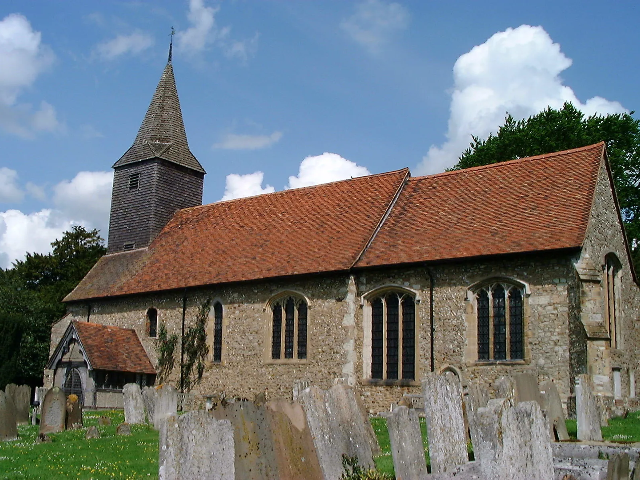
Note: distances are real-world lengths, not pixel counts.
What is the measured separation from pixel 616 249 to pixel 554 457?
13.1m

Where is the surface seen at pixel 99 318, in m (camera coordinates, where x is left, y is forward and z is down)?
(8.64, 27.87, 3.08)

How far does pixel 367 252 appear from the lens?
21.7m

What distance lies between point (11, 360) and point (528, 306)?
2327 centimetres

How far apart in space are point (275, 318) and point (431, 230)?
5.89m

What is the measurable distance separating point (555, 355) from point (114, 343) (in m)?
15.0

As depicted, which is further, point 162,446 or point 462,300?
point 462,300

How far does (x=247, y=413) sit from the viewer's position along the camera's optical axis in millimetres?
8242

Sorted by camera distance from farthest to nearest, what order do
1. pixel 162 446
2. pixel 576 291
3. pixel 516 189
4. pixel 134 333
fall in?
1. pixel 134 333
2. pixel 516 189
3. pixel 576 291
4. pixel 162 446

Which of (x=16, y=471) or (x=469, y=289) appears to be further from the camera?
(x=469, y=289)

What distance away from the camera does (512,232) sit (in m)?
19.6

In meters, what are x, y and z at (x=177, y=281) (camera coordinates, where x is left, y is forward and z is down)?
(5.09, 25.47, 1.47)

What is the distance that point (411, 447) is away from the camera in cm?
934

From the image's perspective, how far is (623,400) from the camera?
63.8 feet

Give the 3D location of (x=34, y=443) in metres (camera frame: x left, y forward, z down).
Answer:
(5.80, 14.45, 4.14)

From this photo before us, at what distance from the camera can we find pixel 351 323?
21126 millimetres

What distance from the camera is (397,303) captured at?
2094 centimetres

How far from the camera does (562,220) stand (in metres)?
19.2

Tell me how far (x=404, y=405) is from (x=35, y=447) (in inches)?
290

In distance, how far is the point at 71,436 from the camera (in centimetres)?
1543

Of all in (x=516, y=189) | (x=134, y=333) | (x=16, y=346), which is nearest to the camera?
(x=516, y=189)

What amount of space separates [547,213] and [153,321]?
47.5ft

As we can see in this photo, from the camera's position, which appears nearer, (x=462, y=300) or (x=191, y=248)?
(x=462, y=300)
